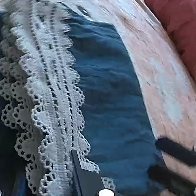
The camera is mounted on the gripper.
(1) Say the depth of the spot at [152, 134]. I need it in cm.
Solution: 22.9 cm
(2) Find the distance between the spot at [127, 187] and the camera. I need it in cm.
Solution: 16.2 cm
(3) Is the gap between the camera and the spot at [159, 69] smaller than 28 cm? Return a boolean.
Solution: false
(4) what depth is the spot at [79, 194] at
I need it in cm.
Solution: 8.0 cm
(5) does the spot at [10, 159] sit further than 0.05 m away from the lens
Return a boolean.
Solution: true
